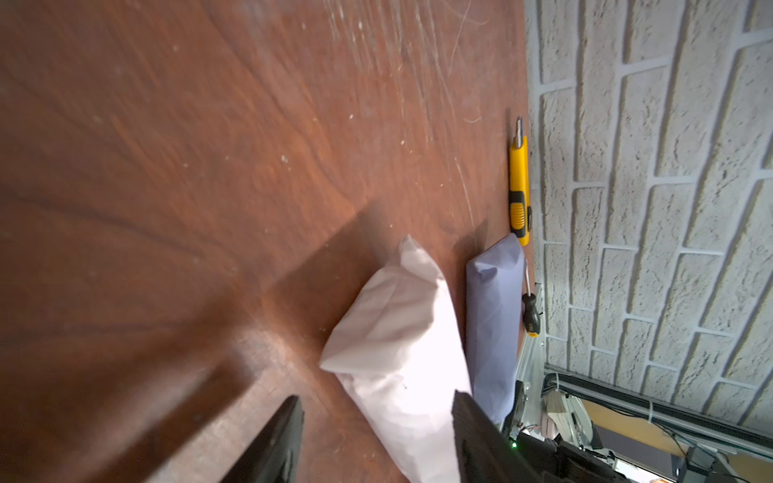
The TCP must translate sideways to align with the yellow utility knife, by 6.3 inches to the right.
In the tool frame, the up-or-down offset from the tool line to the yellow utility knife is 1.7 inches up.
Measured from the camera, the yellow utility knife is 12.2 inches away.
